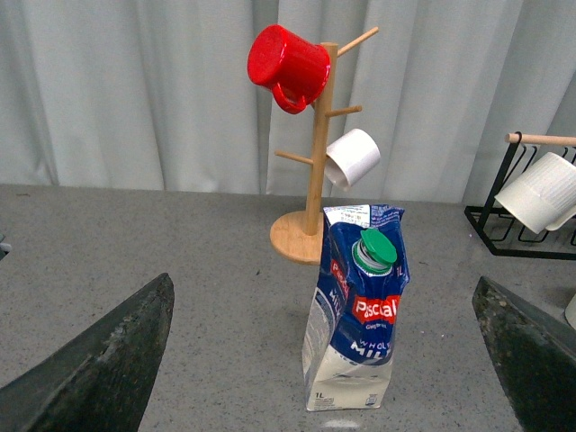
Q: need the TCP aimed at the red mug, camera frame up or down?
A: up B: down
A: A
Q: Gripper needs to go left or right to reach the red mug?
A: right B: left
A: B
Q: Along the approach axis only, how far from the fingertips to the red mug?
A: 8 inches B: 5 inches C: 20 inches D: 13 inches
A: D
